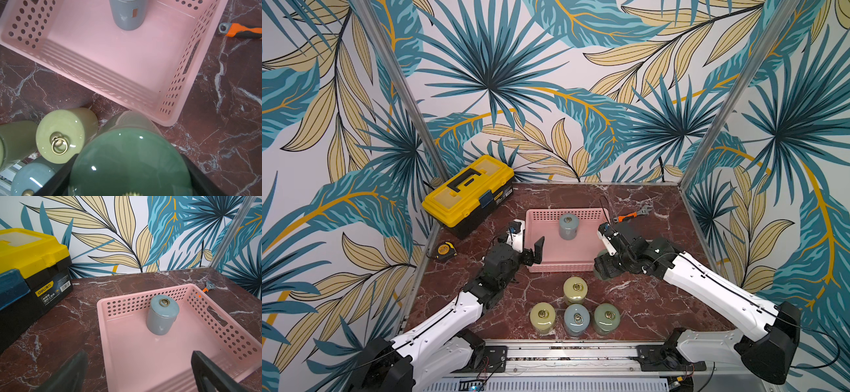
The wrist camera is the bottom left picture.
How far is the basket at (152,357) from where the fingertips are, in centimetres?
21.6 centimetres
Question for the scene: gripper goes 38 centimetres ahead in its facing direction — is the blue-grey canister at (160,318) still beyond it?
No
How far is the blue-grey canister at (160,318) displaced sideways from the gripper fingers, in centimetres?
Right 5.5 centimetres
